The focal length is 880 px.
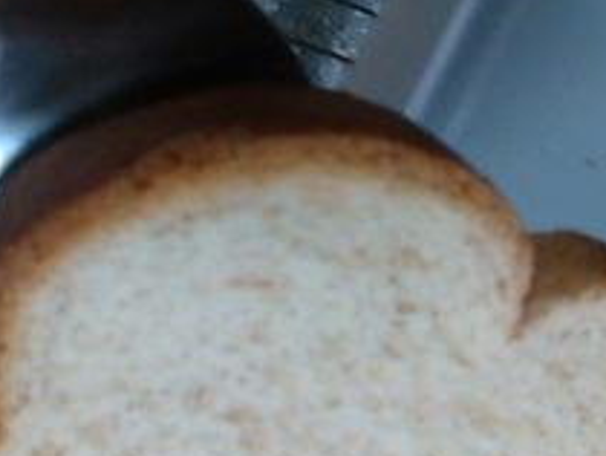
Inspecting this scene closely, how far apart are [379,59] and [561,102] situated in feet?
0.138

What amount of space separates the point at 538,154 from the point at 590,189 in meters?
0.020

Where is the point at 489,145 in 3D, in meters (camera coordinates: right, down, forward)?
(0.042, -0.019, 0.202)

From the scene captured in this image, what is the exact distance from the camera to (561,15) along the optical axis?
18.9cm

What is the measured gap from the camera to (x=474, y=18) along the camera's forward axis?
0.185 meters

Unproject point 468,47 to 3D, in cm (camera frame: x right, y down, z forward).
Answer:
(3.5, -3.8, 18.8)

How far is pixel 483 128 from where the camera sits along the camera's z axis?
0.653 ft

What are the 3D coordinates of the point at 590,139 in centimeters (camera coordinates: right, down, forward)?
(6.7, -2.1, 21.0)

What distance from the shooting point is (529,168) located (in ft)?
0.687

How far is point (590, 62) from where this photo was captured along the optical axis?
197mm

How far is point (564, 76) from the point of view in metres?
0.198

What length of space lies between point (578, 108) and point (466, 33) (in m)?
0.036

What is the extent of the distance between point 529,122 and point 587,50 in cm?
2.0

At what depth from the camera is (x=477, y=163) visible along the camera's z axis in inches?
8.05

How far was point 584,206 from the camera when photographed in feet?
0.725

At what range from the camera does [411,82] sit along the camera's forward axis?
0.193 meters
